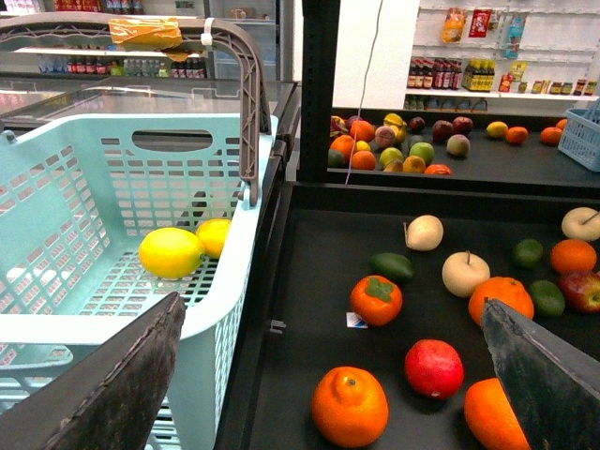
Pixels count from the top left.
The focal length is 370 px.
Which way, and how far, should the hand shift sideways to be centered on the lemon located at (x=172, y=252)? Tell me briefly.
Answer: Roughly 6.4 inches left for the lemon located at (x=172, y=252).
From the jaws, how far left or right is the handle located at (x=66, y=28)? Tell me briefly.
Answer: I'd say 7.0 inches left.
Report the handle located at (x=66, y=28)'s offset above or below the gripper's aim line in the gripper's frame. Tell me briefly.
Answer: Go 2.4 inches up.
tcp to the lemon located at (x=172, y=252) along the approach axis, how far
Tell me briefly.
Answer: About 11.8 inches, forward only.
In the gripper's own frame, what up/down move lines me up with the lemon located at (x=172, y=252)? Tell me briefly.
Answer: Shift 7.2 inches down.
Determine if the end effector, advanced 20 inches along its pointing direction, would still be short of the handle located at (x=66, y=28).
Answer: nope
